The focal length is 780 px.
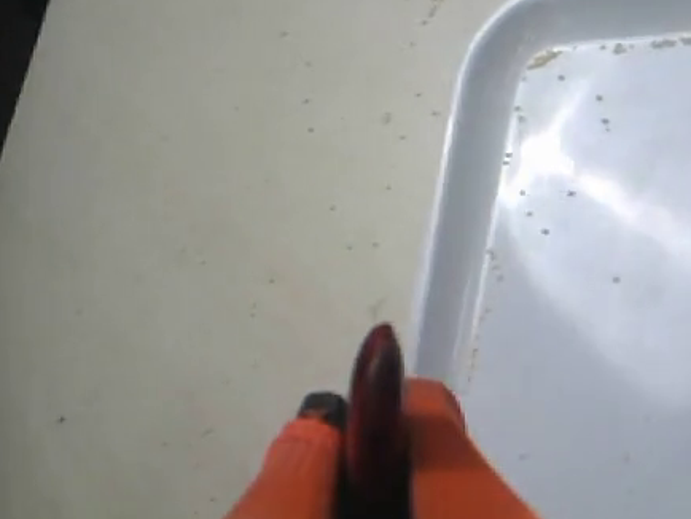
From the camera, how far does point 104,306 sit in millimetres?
461

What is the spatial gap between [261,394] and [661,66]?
205mm

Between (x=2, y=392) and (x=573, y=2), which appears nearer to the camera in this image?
(x=573, y=2)

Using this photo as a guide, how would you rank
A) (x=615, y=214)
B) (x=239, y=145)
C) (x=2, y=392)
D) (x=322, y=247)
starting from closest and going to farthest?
1. (x=615, y=214)
2. (x=322, y=247)
3. (x=239, y=145)
4. (x=2, y=392)

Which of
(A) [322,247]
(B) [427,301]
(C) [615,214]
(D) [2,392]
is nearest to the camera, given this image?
(C) [615,214]

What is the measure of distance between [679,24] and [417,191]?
10.5cm

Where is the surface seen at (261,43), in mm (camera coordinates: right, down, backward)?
(-41, -106, -385)

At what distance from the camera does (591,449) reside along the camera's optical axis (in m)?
0.221

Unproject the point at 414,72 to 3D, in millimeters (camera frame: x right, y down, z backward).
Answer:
(27, -73, -303)

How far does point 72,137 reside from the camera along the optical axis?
535 mm

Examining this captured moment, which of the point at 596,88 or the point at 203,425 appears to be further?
the point at 203,425

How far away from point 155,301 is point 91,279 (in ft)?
0.264

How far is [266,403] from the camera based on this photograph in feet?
1.103

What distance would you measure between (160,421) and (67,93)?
272 millimetres

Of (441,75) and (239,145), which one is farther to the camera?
(239,145)

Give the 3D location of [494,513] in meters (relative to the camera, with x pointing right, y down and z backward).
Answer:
(0.015, 0.026, -0.082)

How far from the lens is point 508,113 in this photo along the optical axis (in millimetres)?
261

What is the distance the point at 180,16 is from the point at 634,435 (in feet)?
1.144

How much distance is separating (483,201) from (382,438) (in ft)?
0.597

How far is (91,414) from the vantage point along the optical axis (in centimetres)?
45.2

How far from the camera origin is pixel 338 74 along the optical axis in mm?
337

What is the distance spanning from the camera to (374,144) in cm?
31.3

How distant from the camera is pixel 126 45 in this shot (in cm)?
49.6
